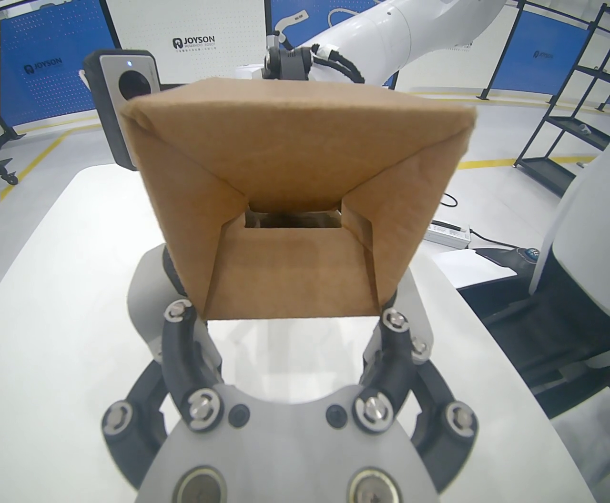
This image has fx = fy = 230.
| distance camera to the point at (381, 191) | 2.9 inches |
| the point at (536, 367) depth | 18.9 inches |
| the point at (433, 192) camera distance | 2.5 inches |
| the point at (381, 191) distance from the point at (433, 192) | 0.6 inches |
